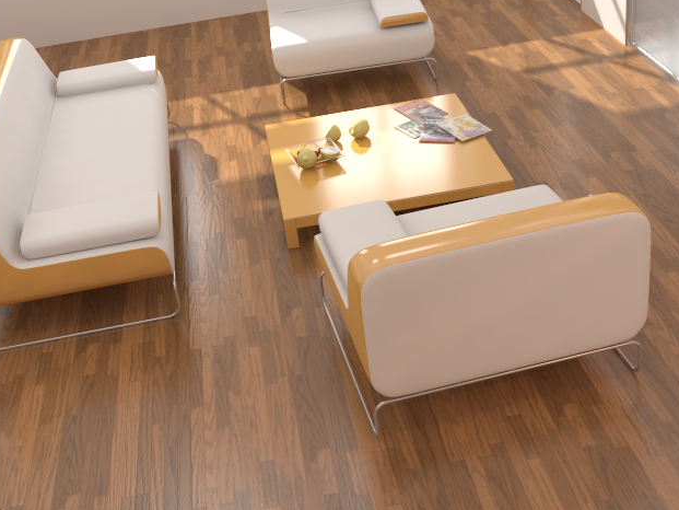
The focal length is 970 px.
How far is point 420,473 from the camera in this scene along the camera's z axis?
300cm

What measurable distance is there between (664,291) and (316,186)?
60.2 inches

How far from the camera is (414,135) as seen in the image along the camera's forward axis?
4631 millimetres

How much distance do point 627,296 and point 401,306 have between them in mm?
729

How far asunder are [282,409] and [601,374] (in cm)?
107

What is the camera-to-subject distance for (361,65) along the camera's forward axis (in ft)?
17.8

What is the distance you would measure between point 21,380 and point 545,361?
1.91 meters

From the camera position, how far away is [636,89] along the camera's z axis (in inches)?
203

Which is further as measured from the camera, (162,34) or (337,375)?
(162,34)

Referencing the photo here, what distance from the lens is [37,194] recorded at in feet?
13.4

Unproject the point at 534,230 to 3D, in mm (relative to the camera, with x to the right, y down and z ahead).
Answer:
(568, -73, 2855)

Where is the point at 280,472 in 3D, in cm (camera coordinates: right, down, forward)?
(-19, 68, 307)

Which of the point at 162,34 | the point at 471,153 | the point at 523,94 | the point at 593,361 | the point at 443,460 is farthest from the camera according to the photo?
the point at 162,34

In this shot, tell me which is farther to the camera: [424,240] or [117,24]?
[117,24]

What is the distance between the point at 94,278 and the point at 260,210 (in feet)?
3.40

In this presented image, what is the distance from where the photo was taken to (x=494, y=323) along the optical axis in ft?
9.77

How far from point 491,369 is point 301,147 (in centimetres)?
186

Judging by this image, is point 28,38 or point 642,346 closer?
point 642,346

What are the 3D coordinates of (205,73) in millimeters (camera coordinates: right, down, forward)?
(-857, -1153, 6099)

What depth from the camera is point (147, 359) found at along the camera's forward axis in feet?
11.9

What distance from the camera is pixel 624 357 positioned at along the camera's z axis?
3.33 metres

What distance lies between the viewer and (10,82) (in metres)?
4.53

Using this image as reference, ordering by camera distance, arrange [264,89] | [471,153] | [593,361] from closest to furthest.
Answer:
[593,361] < [471,153] < [264,89]
